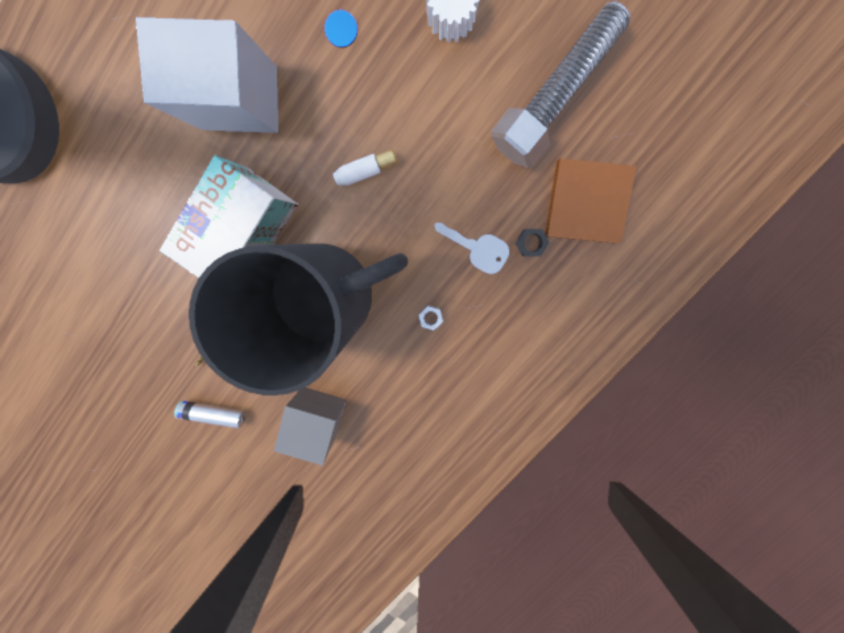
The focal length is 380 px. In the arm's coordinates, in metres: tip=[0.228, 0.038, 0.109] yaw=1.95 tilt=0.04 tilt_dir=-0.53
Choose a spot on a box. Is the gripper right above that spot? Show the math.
Box: pixel (227, 215)
Going straight down, the gripper lands at: (440, 327)
Gap right in the picture ≈ -0.133 m
Gap up in the picture ≈ 0.081 m
Picture right, in the arm's axes = (cos(yaw), sin(yaw)) = (cos(1.95), sin(1.95)) = (-0.370, 0.929)
Picture up, in the arm's axes = (-sin(yaw), cos(yaw)) = (-0.929, -0.370)
Move = gap right × picture right + gap up × picture up = -0.133 × (-0.370, 0.929) + 0.081 × (-0.929, -0.370) = (-0.026, -0.154) m
Goal = tip + move = (0.228, 0.038) + (-0.026, -0.154) = (0.202, -0.116) m
Length of the move = √((-0.026)² + (-0.154)²) = 0.156 m
Lined up (within 0.02 m)? 0.156 ≥ 0.02, so no
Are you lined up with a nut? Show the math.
Nut: pixel (430, 325)
Going straight down, the gripper lands at: (440, 327)
Gap right in the picture ≈ -0.007 m
Gap up in the picture ≈ 0.004 m
Picture right, in the arm's axes = (cos(yaw), sin(yaw)) = (cos(1.95), sin(1.95)) = (-0.370, 0.929)
Picture up, in the arm's axes = (-sin(yaw), cos(yaw)) = (-0.929, -0.370)
Move = gap right × picture right + gap up × picture up = -0.007 × (-0.370, 0.929) + 0.004 × (-0.929, -0.370) = (-0.001, -0.008) m
Goal = tip + move = (0.228, 0.038) + (-0.001, -0.008) = (0.227, 0.030) m
Length of the move = √((-0.001)² + (-0.008)²) = 0.008 m
Lined up (within 0.02 m)? 0.008 < 0.02, so yes
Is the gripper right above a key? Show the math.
Key: pixel (480, 249)
Going straight down, the gripper lands at: (440, 327)
Gap right in the picture ≈ 0.029 m
Gap up in the picture ≈ 0.059 m
Picture right, in the arm's axes = (cos(yaw), sin(yaw)) = (cos(1.95), sin(1.95)) = (-0.370, 0.929)
Picture up, in the arm's axes = (-sin(yaw), cos(yaw)) = (-0.929, -0.370)
Move = gap right × picture right + gap up × picture up = 0.029 × (-0.370, 0.929) + 0.059 × (-0.929, -0.370) = (-0.066, 0.005) m
Goal = tip + move = (0.228, 0.038) + (-0.066, 0.005) = (0.162, 0.043) m
Length of the move = √((-0.066)² + 0.005²) = 0.066 m
Lined up (within 0.02 m)? 0.066 ≥ 0.02, so no
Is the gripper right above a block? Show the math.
Block: pixel (310, 425)
Going straight down, the gripper lands at: (440, 327)
Gap right in the picture ≈ -0.093 m
Gap up in the picture ≈ -0.063 m
Picture right, in the arm's axes = (cos(yaw), sin(yaw)) = (cos(1.95), sin(1.95)) = (-0.370, 0.929)
Picture up, in the arm's axes = (-sin(yaw), cos(yaw)) = (-0.929, -0.370)
Move = gap right × picture right + gap up × picture up = -0.093 × (-0.370, 0.929) + (-0.063) × (-0.929, -0.370) = (0.093, -0.063) m
Goal = tip + move = (0.228, 0.038) + (0.093, -0.063) = (0.321, -0.025) m
Length of the move = √(0.093² + (-0.063)²) = 0.112 m
Lined up (within 0.02 m)? 0.112 ≥ 0.02, so no
